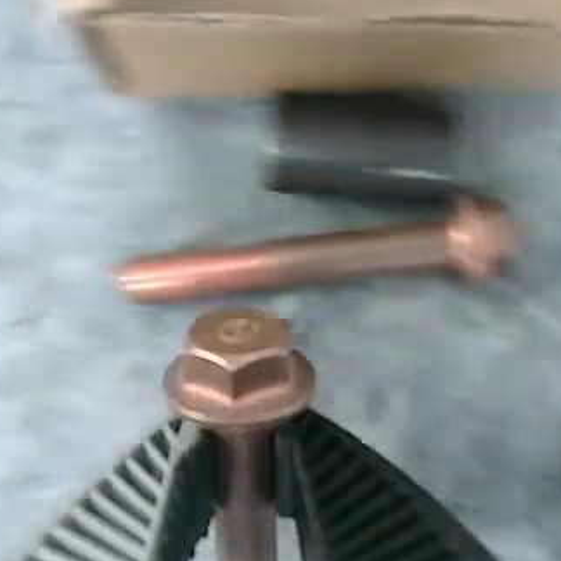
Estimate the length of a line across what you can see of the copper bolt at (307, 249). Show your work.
Real span ≈ 7.9 cm
Opposite edges: (129, 262), (515, 236)
Span in the image = √((515 − 129)² + (262 − 236)²) = 387 px
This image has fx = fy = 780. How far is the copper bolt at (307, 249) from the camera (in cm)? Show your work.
Distance = focal length × real span / span in the image = 780 × 7.9 / 387 = 15.9 cm
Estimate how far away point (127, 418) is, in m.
0.161
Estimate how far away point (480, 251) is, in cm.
15.9
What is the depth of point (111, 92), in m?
0.162
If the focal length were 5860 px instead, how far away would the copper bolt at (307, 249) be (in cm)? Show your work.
Distance = focal length × real span / span in the image = 5860 × 7.9 / 387 = 119.6 cm
